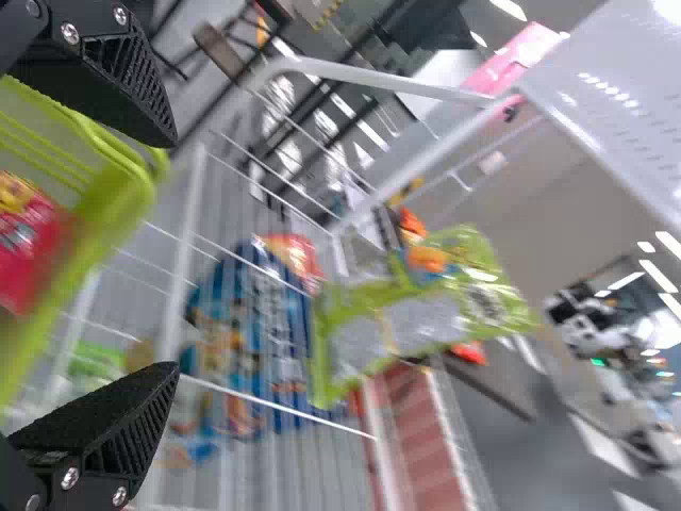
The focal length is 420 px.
Going by depth from the camera, is the spot at x=232, y=410 the nearer one relative to the spot at x=569, y=260?
Yes.
Going by depth from the camera, is the spot at x=541, y=95 the nearer one relative to the spot at x=662, y=214?
No.
Going by depth from the camera, is the spot at x=237, y=261 the nearer one relative to the spot at x=251, y=414?
No.
What is the depth value of the spot at x=646, y=232 (inches)?
80.4
